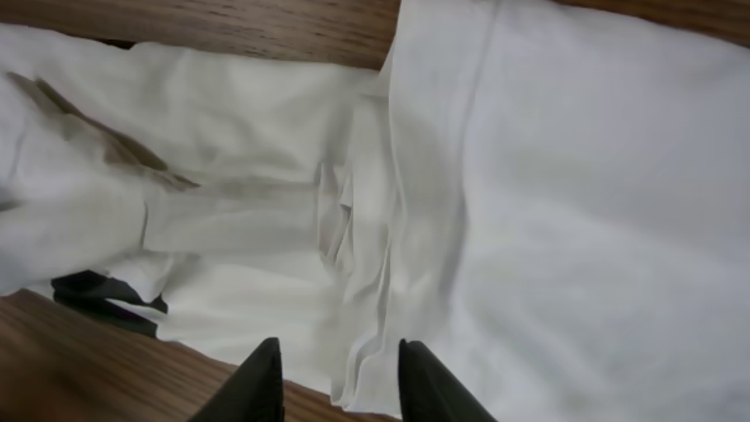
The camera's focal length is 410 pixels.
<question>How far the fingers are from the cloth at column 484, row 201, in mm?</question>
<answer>86 mm</answer>
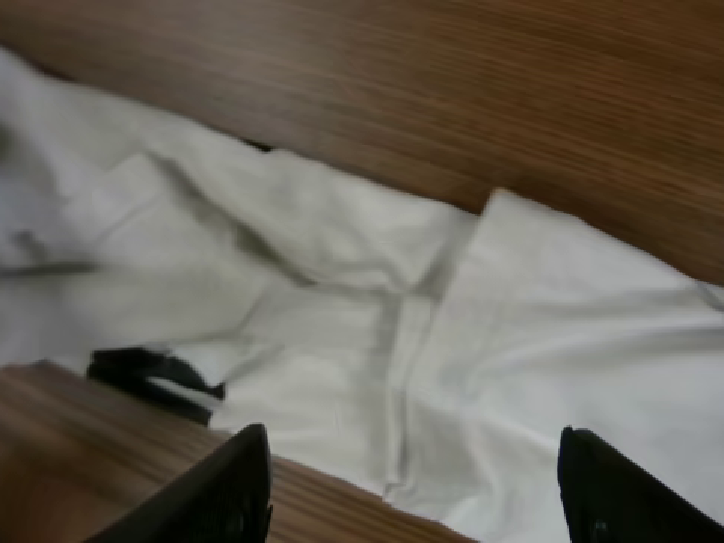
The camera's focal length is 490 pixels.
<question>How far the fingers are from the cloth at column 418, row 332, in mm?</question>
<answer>140 mm</answer>
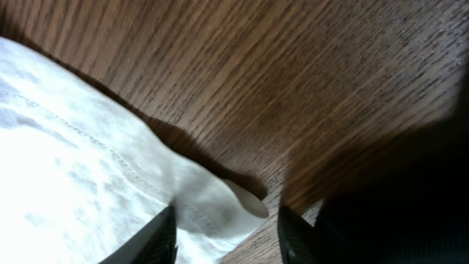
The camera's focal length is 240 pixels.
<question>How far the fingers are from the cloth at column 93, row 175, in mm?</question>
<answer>62 mm</answer>
